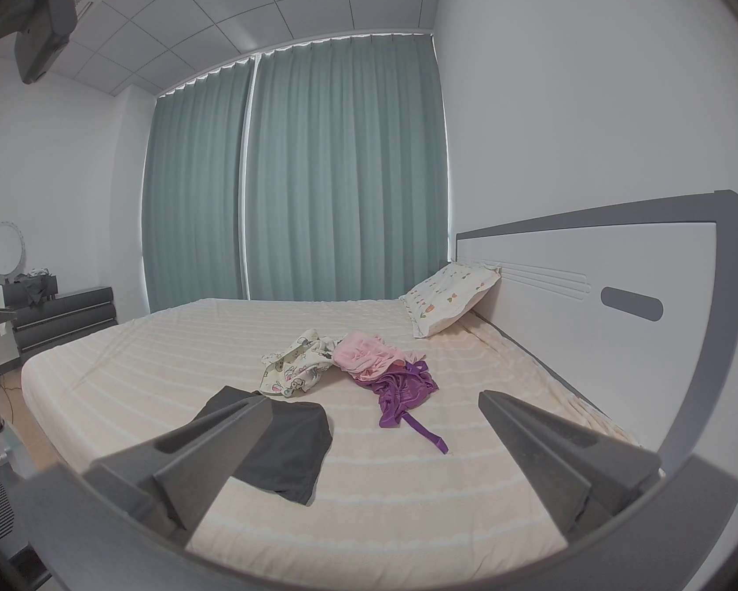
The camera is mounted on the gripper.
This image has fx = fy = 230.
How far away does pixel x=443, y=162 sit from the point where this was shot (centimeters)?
Roughly 164.6 cm.
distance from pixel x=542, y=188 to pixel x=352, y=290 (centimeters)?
roughly 155.6 cm
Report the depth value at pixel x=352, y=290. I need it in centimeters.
Somewhere near 193.0 cm.
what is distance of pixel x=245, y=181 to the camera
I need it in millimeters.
1781 mm, roughly.
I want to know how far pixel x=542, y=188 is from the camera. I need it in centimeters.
Pixel x=542, y=188 sits about 56.2 cm away.
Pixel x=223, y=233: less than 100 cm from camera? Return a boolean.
False
